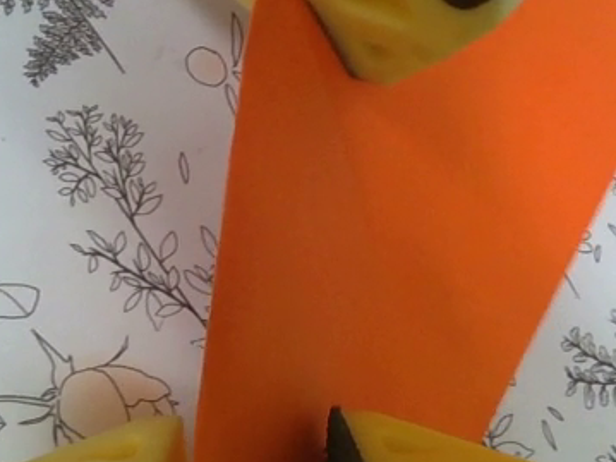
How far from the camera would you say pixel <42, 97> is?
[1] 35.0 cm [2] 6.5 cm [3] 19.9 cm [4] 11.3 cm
[4]

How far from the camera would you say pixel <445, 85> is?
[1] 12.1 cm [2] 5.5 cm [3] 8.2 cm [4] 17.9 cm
[1]

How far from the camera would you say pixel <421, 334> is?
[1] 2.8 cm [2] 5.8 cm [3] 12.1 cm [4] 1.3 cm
[3]

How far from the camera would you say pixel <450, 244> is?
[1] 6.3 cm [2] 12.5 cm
[2]

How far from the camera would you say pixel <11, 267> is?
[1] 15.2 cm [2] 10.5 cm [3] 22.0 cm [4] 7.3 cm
[2]

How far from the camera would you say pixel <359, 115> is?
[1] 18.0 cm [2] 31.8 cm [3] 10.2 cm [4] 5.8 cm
[3]

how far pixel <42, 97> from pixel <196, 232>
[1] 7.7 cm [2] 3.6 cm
[2]

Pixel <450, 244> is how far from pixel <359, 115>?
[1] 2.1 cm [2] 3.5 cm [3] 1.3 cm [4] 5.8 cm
[2]

